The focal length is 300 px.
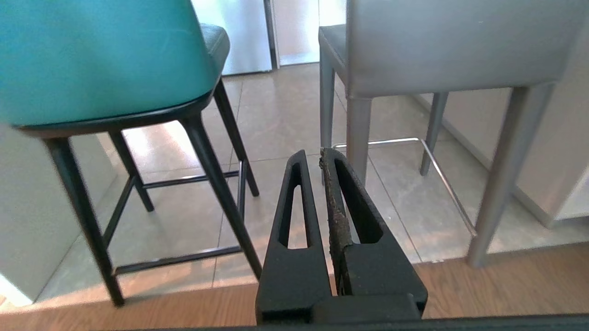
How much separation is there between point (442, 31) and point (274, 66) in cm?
193.6

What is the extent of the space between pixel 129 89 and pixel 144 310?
0.63 metres

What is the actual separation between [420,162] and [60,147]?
1.18 meters

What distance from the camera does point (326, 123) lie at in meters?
1.00

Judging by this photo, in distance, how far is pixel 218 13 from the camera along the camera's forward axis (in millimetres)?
1983

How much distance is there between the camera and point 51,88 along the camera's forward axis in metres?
0.45

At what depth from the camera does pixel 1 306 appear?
832 millimetres

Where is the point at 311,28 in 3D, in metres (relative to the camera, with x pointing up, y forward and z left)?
(1.024, 2.189, -0.111)

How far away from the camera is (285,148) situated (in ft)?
4.56

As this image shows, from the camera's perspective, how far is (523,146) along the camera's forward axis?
0.59 metres

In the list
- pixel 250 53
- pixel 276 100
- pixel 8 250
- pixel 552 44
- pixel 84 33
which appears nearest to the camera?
pixel 84 33

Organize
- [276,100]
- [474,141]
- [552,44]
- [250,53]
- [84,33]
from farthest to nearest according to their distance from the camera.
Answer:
[250,53], [276,100], [474,141], [552,44], [84,33]

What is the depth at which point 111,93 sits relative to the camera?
46.6 centimetres

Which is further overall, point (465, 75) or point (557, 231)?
point (557, 231)

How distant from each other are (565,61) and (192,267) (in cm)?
99.8

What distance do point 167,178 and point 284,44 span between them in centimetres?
145.1

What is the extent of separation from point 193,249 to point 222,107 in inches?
18.35

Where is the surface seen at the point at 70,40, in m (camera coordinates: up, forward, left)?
(0.174, 0.402, 0.312)

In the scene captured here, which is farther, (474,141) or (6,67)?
(474,141)

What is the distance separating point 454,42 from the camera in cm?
47.2

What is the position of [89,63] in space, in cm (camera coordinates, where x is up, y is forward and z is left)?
(15.1, 42.8, 30.3)

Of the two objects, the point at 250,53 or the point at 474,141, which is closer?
the point at 474,141

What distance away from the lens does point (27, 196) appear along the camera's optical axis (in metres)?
0.86
